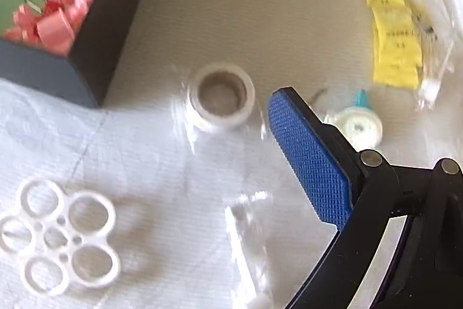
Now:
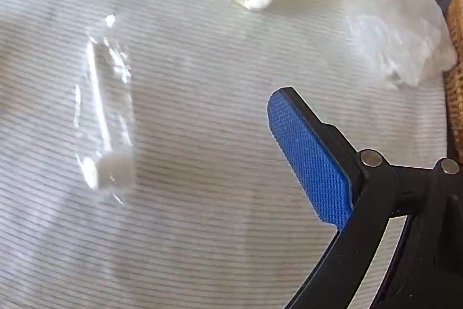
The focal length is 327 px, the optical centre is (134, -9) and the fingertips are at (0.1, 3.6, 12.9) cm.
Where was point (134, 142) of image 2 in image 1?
[271, 282]
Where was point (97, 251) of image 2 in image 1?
out of view
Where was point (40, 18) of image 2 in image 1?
[175, 190]
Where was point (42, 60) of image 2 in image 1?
[184, 229]
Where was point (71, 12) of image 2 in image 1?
[204, 180]
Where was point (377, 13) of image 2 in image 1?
[451, 136]
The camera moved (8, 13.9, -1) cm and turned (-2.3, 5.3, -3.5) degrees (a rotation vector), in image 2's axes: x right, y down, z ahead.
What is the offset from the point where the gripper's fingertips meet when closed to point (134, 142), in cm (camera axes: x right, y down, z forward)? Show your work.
Match in image 1: (271, 282)
Lens distortion: too large to triangulate
Depth ≈ 20.6 cm
Right of the camera ≈ 0.0 cm
Down from the camera ≈ 10.3 cm
From the fingertips = (right, down, depth) - fingertips = (0.0, 10.3, 20.6) - (0.1, 3.6, 12.9) = (-0.1, 6.7, 7.7) cm
Would closing now pinch that exact spot? no
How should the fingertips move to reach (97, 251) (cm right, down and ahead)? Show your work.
Match in image 1: out of view, so can't triangulate
Depth ≈ 16.0 cm
Right of the camera ≈ -2.3 cm
Down from the camera ≈ 16.7 cm
From the fingertips = (right, down, depth) - fingertips = (-2.3, 16.7, 16.0) - (0.1, 3.6, 12.9) = (-2.4, 13.1, 3.1) cm
Would closing now pinch that exact spot? no
